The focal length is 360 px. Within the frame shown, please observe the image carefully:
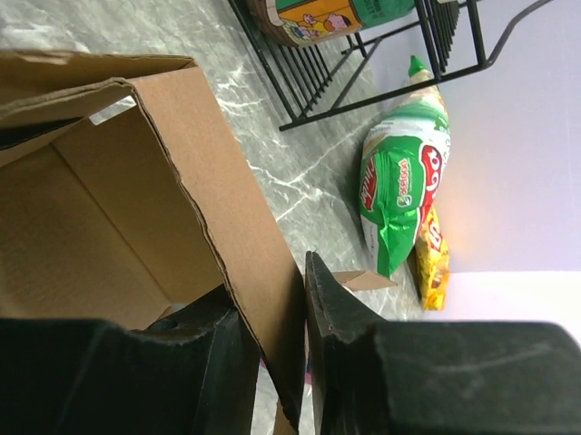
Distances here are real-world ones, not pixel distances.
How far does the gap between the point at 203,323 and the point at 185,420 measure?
0.02m

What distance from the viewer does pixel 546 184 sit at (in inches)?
21.24

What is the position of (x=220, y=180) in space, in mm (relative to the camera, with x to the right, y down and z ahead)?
(-21, -9, 97)

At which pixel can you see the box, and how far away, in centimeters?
[209, 172], 9.2 centimeters

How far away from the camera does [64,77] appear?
8.0 cm

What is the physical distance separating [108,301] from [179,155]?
0.13 m

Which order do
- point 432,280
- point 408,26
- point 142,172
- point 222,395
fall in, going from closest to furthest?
point 222,395 → point 142,172 → point 408,26 → point 432,280

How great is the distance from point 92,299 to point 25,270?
0.104 feet

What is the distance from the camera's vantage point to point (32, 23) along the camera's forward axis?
16.6 centimetres

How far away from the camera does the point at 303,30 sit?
11.04 inches

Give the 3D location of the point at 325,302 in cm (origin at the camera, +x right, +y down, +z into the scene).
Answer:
(0.7, 2.2, 9.0)

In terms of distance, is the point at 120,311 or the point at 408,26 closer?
the point at 120,311

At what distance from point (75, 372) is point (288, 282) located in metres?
0.09

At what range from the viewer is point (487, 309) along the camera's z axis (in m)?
0.62

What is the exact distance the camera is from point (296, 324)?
120 millimetres

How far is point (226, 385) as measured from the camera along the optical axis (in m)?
0.08

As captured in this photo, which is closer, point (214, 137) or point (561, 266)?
point (214, 137)

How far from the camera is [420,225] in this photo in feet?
1.31
